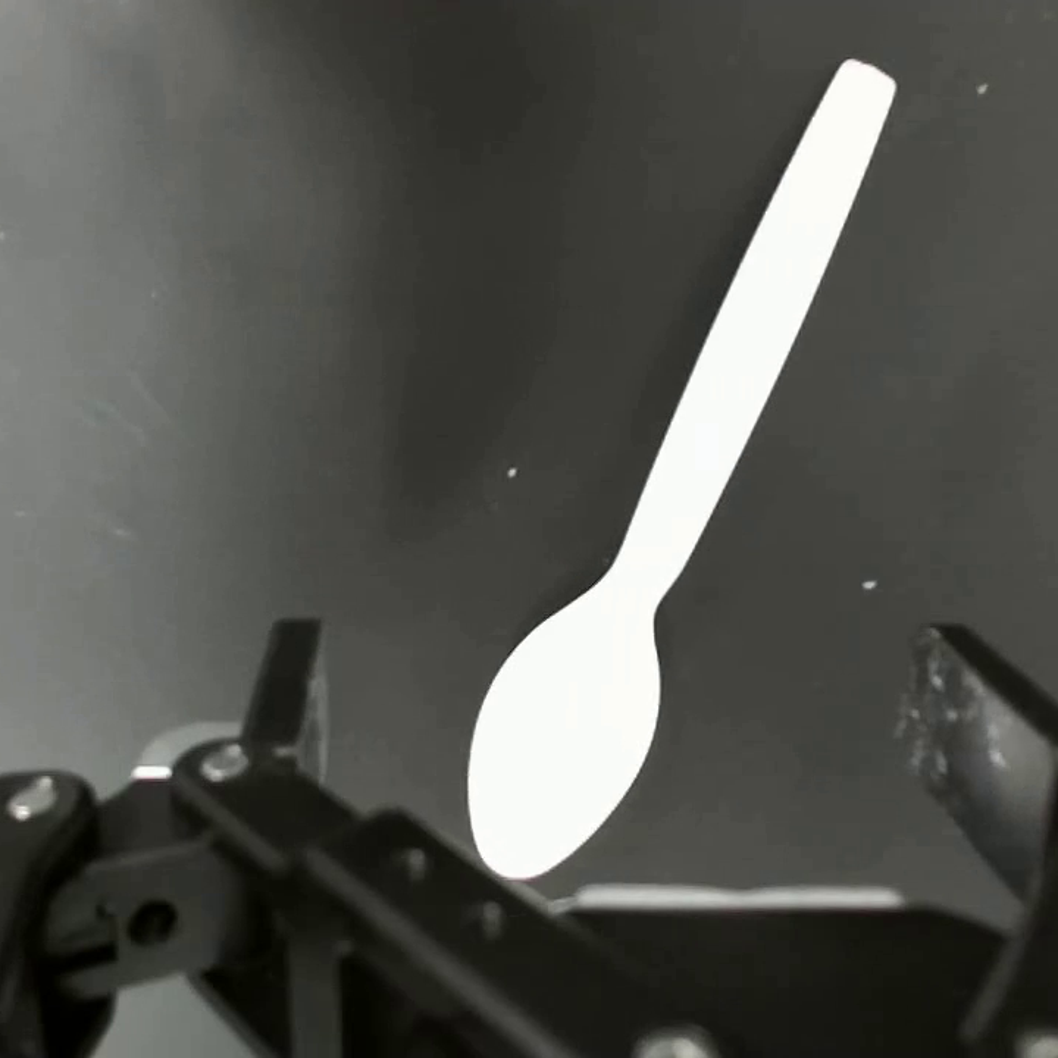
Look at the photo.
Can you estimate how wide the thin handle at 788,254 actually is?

0.014m

